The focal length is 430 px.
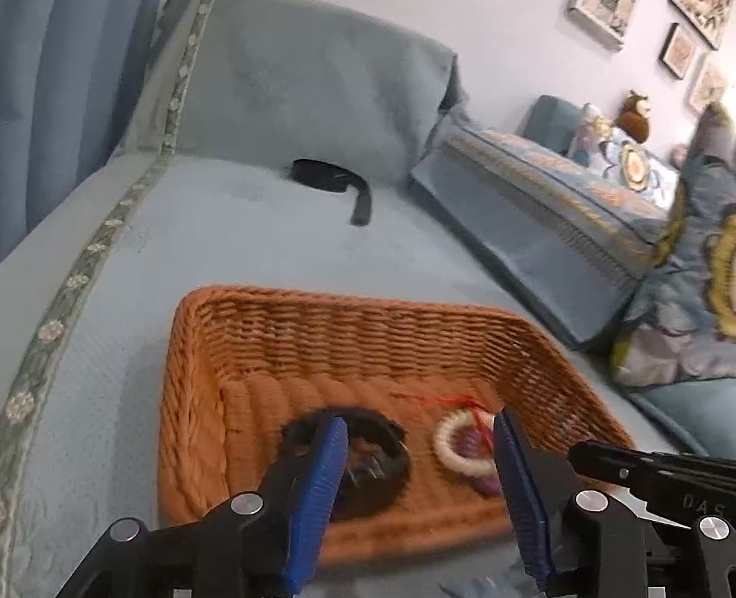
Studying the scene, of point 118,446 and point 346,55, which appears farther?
point 346,55

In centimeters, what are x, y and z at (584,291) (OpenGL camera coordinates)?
(31.3, 1.3, -56.1)

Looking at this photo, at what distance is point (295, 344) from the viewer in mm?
308

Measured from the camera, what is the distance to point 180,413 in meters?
0.18

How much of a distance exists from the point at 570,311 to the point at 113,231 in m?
0.64

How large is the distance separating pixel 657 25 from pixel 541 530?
2.02 meters

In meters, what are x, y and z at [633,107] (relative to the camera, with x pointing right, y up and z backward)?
(1.043, 0.798, -1.341)

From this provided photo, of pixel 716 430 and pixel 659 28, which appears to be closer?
pixel 716 430

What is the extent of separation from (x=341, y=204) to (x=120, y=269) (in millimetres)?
489

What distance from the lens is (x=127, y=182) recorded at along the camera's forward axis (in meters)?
0.65

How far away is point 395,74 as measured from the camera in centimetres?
100.4

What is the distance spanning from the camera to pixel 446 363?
351 mm

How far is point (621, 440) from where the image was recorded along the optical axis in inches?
9.69

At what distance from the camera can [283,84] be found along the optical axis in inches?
36.45

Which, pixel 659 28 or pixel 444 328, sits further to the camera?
pixel 659 28

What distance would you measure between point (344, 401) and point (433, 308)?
4.13 inches

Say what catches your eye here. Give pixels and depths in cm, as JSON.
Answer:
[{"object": "rectangular orange-brown wicker basket", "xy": [353, 303], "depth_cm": 31.4}, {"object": "pale blue quilted cover", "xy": [284, 248], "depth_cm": 54.1}]

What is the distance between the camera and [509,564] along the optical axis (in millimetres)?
212
